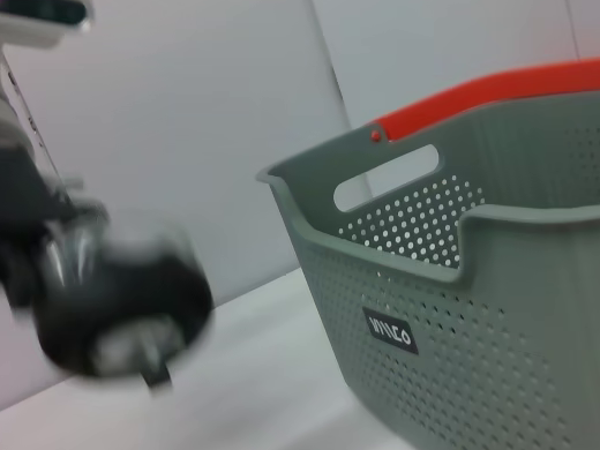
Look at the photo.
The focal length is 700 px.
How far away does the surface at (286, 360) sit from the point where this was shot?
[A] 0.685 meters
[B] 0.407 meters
A
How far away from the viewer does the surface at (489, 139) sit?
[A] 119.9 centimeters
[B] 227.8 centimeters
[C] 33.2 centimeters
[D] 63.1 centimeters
D
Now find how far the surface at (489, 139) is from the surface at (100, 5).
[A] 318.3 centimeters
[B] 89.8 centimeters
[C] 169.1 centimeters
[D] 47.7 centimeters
D
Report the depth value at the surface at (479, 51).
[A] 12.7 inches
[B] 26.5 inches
B
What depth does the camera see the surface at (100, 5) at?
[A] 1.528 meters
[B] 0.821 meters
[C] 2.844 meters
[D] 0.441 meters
B
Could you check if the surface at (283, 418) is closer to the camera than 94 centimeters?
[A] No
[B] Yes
B
